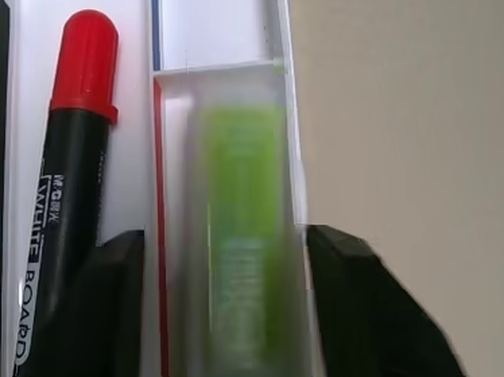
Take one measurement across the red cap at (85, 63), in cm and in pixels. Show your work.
Real span ~ 1.6 cm
Opposite edges: (58, 59), (115, 69)
Apparent span = sqrt((115 - 58)**2 + (69 - 59)**2) = 58 px
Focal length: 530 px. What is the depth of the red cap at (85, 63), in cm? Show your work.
Depth = focal length * real span / apparent span = 530 * 1.6 / 58 = 14.6 cm
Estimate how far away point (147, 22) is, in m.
0.157
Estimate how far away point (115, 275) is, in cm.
9.8
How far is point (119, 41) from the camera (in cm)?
15.8
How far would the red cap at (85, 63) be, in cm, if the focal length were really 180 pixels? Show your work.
Depth = focal length * real span / apparent span = 180 * 1.6 / 58 = 5.0 cm
